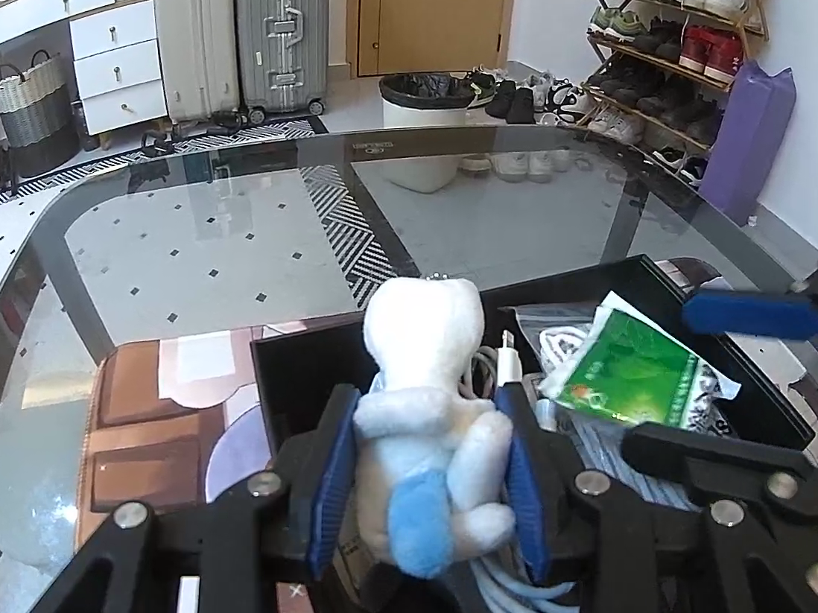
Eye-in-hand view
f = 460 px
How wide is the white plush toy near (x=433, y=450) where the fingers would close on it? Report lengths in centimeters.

3.6 centimeters

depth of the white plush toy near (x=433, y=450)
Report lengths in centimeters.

10.1 centimeters

